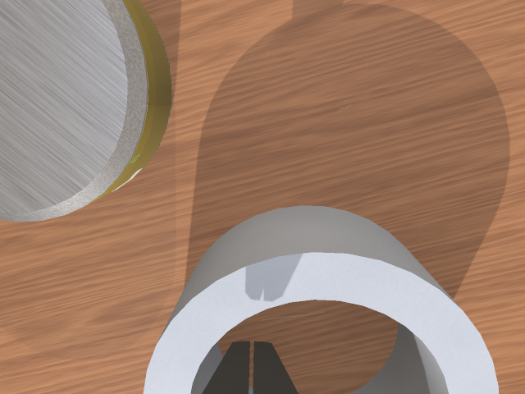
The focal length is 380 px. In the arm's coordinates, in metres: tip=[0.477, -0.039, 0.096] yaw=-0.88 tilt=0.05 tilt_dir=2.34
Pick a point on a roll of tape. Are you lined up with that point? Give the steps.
Roll of tape: pixel (322, 270)
Spot straight below the gripper: (260, 262)
Error right in the image ≈ 0.018 m
Error up in the image ≈ 0.019 m, ignoring height (the point only appears below the landing spot because of the viewpoint)
Image right, in the arm's axes = (cos(yaw), sin(yaw)) = (cos(-0.88), sin(-0.88)) = (0.637, -0.771)
Image up, in the arm's axes = (-sin(yaw), cos(yaw)) = (0.771, 0.637)
Move = error right × image right + error up × image up = 0.018 × (0.637, -0.771) + 0.019 × (0.771, 0.637) = (0.026, -0.002) m
Goal = tip + move = (0.477, -0.039) + (0.026, -0.002) = (0.503, -0.041) m
Length of the move = √(0.026² + (-0.002)²) = 0.026 m
Lined up (within 0.02 m)? 0.026 ≥ 0.02, so no
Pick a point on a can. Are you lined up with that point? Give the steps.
Can: pixel (76, 102)
Spot straight below the gripper: (260, 262)
Error right in the image ≈ -0.051 m
Error up in the image ≈ 0.060 m
Image right, in the arm's axes = (cos(yaw), sin(yaw)) = (cos(-0.88), sin(-0.88)) = (0.637, -0.771)
Image up, in the arm's axes = (-sin(yaw), cos(yaw)) = (0.771, 0.637)
Move = error right × image right + error up × image up = -0.051 × (0.637, -0.771) + 0.060 × (0.771, 0.637) = (0.014, 0.078) m
Goal = tip + move = (0.477, -0.039) + (0.014, 0.078) = (0.491, 0.039) m
Length of the move = √(0.014² + 0.078²) = 0.079 m
Lined up (within 0.02 m)? 0.079 ≥ 0.02, so no
